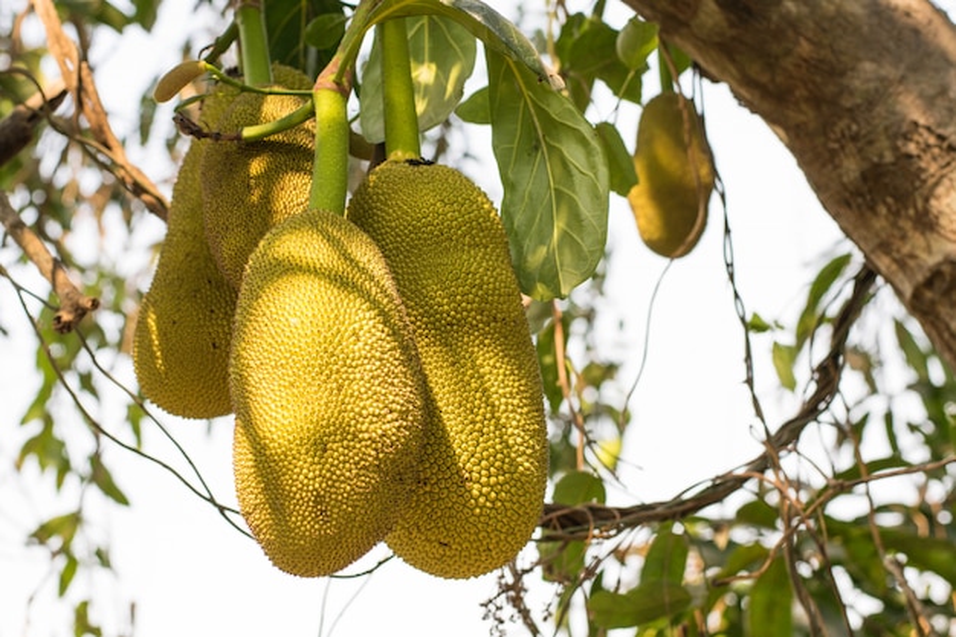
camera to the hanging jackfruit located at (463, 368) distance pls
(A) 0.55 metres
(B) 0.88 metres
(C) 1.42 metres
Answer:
(C) 1.42 metres
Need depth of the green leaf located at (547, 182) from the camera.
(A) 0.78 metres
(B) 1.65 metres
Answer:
(B) 1.65 metres
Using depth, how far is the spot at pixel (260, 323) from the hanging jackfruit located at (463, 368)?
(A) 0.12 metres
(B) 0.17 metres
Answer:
(B) 0.17 metres
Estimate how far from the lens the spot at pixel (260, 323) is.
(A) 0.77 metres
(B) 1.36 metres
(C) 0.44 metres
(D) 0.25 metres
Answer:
(B) 1.36 metres
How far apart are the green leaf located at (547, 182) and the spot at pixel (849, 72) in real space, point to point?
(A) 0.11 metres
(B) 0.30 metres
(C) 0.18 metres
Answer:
(B) 0.30 metres
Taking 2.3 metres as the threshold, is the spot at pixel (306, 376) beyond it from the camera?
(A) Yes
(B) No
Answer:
(B) No
